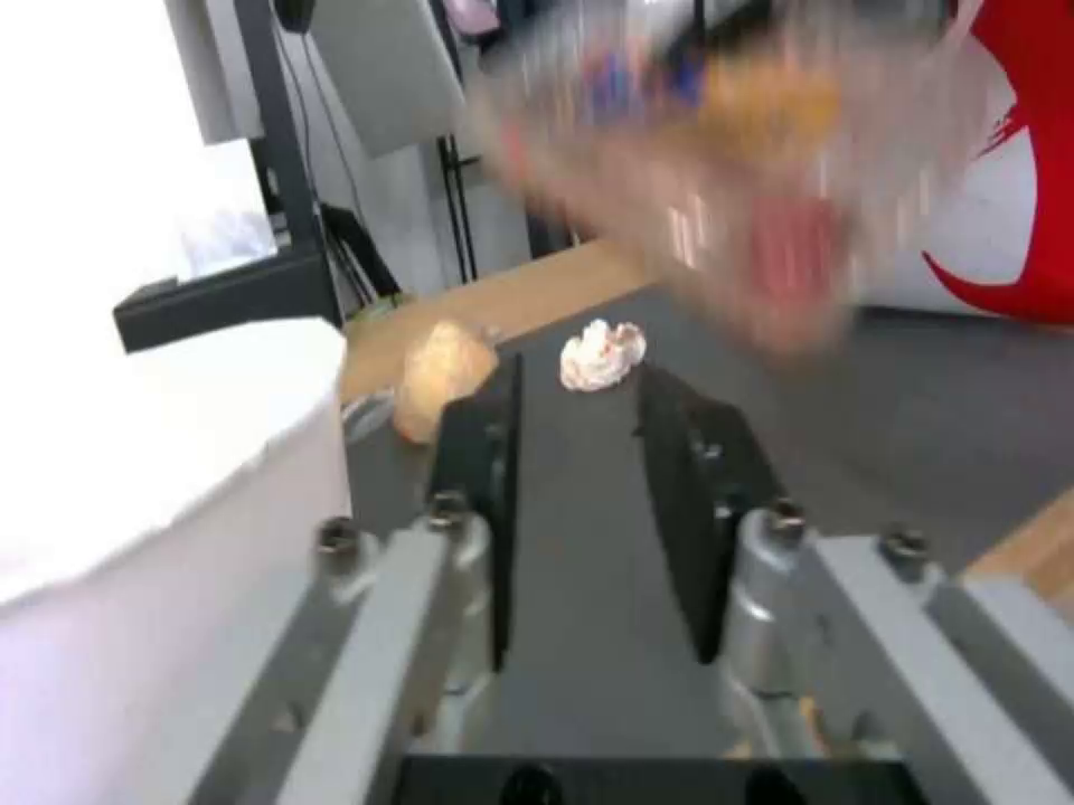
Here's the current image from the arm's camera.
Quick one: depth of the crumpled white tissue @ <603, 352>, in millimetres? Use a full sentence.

From the lens, the crumpled white tissue @ <603, 352> is about 401 millimetres away.

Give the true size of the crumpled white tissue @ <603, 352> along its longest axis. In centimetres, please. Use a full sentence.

Along its longest axis, the crumpled white tissue @ <603, 352> measures 6.7 centimetres.

